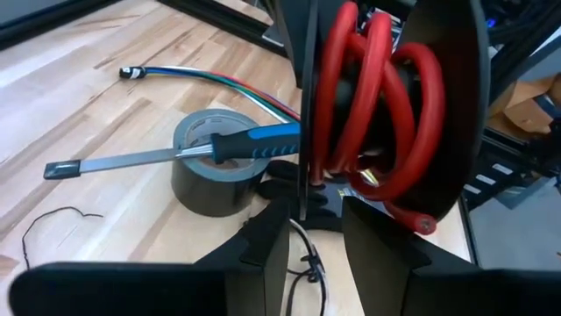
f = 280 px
Could you estimate how far the blue-handled screwdriver at x=175, y=156 is from the camera, in m?
0.273

What is the distance between the blue-handled screwdriver at x=175, y=156 and the spot at pixel x=149, y=50, measured point to point, in m?
0.321

Looking at this photo, is the spot at pixel x=192, y=184 or the spot at pixel x=474, y=256 farther from where the picture was taken?
spot at pixel x=474, y=256

Length of the straight line joining the spot at pixel x=192, y=184 and the spot at pixel x=245, y=152, in m?
0.065

The spot at pixel x=146, y=72 from the spot at pixel x=2, y=167, distance, in m?
0.220

